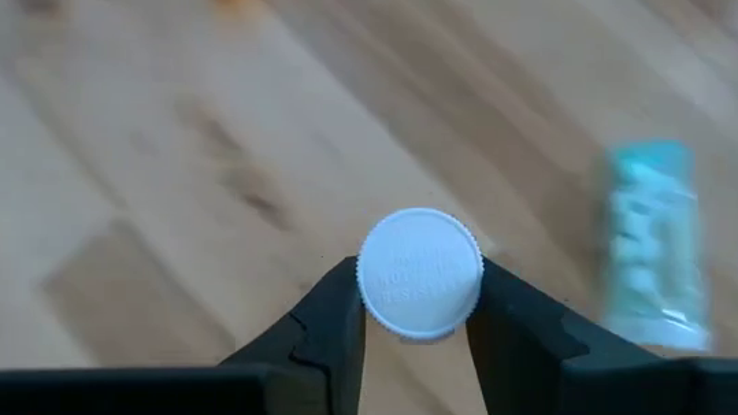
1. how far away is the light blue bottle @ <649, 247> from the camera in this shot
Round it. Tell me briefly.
Estimated at 15 cm.
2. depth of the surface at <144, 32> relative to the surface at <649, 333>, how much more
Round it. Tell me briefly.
Estimated 3 cm.
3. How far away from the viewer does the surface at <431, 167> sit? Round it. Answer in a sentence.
It's roughly 16 cm from the lens.
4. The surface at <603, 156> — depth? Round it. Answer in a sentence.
Its depth is about 15 cm.
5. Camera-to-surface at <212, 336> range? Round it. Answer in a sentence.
I'd say 15 cm.
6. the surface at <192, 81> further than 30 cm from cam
no
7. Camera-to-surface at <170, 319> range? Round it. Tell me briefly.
Around 16 cm.
